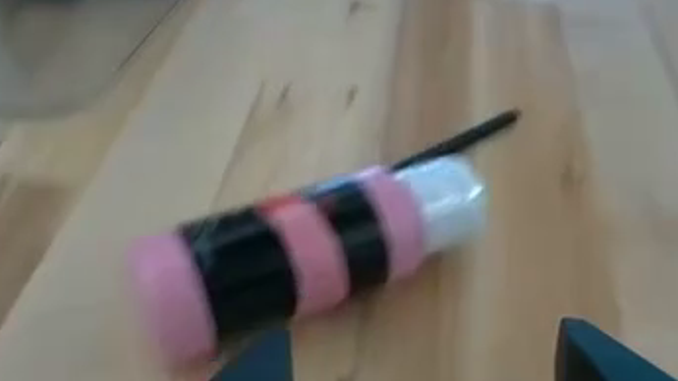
Operator: Where is the paint bottle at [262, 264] relative to the white cap at [441, 181] in the image, left or right?
Robot: Left
Operator: To land on the white cap at [441, 181], should the paint bottle move up or down on screen?
Robot: Up
Operator: Is the 2 inches opening of the gripper wide enough for the paint bottle? Reply YES or NO.
Robot: YES
